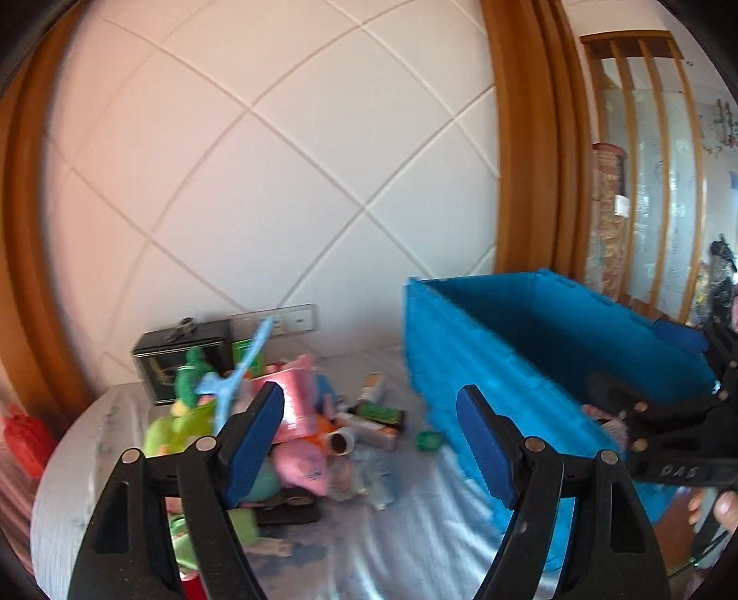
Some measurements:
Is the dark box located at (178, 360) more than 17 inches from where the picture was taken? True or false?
true

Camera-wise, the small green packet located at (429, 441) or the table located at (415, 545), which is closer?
table

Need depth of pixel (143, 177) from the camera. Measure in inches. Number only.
19.1

